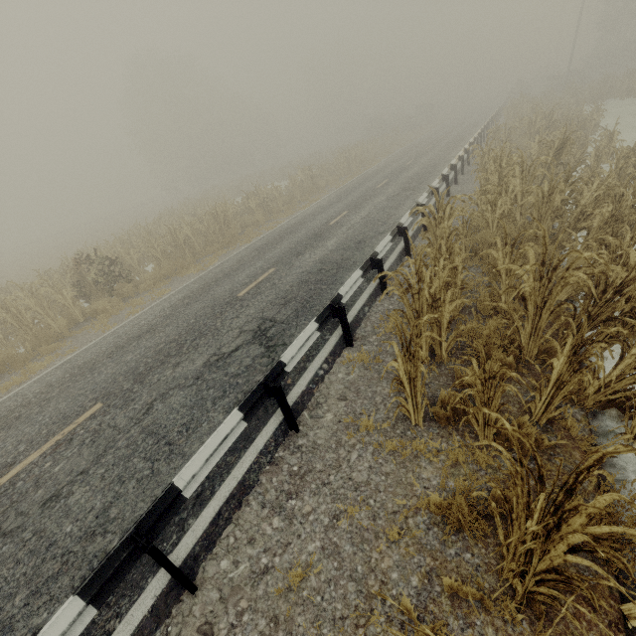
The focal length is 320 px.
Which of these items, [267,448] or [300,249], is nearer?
[267,448]

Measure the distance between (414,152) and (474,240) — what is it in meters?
21.4

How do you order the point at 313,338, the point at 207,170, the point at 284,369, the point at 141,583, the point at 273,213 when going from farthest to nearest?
the point at 207,170, the point at 273,213, the point at 313,338, the point at 284,369, the point at 141,583

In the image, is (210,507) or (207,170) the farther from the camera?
(207,170)

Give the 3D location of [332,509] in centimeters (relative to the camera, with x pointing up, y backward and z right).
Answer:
(-213, -354, 16)

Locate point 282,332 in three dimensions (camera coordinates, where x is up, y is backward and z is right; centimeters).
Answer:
(-30, -666, -74)

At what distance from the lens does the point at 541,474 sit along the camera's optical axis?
76.0 inches

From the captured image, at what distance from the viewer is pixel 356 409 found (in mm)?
4664

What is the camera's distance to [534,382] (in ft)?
12.5

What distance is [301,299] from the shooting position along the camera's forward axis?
7746 millimetres

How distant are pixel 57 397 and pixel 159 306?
4006 mm

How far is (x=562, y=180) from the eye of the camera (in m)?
7.75

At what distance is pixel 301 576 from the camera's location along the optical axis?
119 inches

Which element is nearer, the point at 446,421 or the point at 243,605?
the point at 243,605

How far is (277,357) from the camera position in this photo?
5957mm

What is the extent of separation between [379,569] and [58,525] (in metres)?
3.96

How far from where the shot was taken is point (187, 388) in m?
5.76

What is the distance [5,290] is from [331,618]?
18.9 m

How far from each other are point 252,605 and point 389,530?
1.45m

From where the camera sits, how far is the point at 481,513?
118 inches

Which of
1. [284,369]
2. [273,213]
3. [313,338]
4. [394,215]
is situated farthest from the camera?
[273,213]
